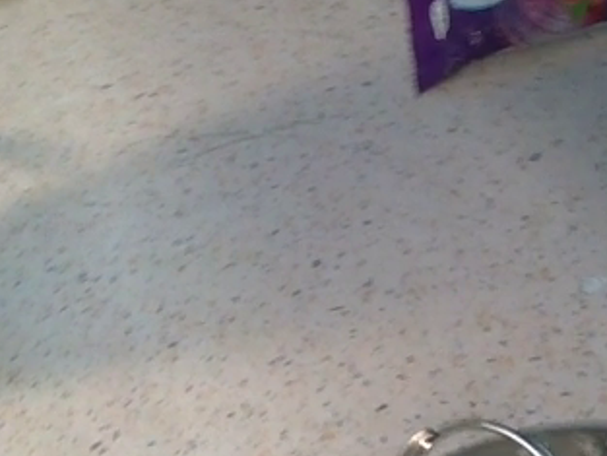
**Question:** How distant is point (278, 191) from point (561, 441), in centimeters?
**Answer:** The distance is about 17.2 centimeters.

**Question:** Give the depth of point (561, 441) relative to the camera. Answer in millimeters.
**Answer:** Its depth is about 264 millimeters.

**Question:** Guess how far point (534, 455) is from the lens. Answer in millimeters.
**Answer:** It's 264 millimeters away.

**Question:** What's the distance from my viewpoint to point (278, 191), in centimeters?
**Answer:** I'd say 36.3 centimeters.

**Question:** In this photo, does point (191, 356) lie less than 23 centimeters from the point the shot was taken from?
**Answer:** no

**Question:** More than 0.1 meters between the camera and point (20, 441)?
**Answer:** yes

